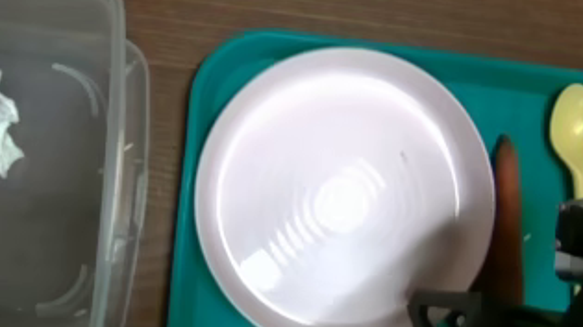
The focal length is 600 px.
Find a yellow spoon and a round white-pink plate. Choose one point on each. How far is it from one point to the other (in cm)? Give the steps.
Yellow spoon: pixel (570, 122), depth ~ 38.7 cm
Round white-pink plate: pixel (345, 187), depth ~ 38.2 cm
Difference across the image ~ 15.4 cm
Depth difference = 38.7 - 38.2 = 0.5 cm
Straight-line distance = sqrt(difference across the image**2 + depth difference**2) = sqrt(15.4**2 + 0.5**2) = 15.4 cm
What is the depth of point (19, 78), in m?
0.36
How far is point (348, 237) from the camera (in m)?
0.38
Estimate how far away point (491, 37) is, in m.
0.40
